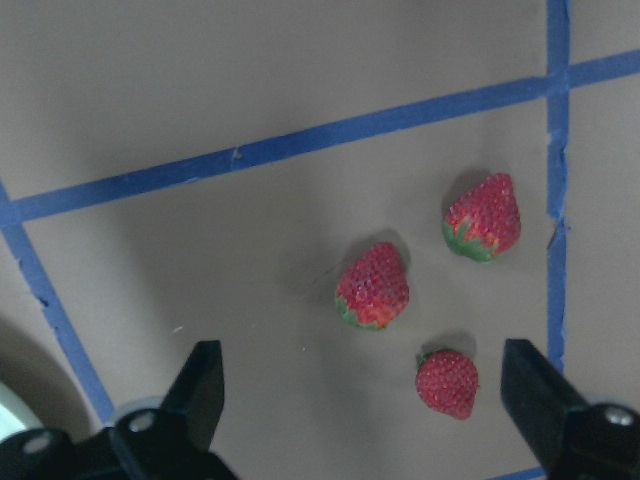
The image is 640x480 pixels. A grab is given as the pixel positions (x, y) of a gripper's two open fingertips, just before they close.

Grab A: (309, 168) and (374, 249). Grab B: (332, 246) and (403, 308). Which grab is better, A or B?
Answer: B

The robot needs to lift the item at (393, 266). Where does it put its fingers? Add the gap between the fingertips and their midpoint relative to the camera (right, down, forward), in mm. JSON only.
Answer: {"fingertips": [[316, 230], [406, 331]], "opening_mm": 71, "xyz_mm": [17, 21, 216]}

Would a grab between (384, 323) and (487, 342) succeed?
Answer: No

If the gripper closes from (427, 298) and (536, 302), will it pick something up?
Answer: No

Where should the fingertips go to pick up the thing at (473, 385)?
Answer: [[377, 388], [506, 350]]

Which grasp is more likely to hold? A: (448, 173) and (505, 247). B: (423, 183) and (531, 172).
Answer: A

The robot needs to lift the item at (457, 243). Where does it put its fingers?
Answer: [[420, 221], [523, 217]]

